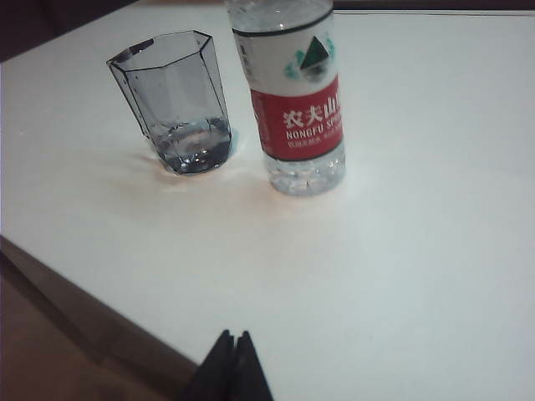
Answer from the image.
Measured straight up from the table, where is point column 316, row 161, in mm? It's 32 mm up.
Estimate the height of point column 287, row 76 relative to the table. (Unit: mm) It's 99 mm up.
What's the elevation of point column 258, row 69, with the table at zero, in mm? Its height is 103 mm.
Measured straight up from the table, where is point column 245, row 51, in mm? It's 114 mm up.
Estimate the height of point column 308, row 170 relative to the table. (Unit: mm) It's 26 mm up.
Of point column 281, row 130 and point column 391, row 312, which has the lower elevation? Point column 391, row 312 is lower.
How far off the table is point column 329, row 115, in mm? It's 63 mm up.
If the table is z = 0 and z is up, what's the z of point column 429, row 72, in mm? It's 0 mm up.
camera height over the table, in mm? The camera is at 192 mm.
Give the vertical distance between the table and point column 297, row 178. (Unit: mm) Its height is 19 mm.
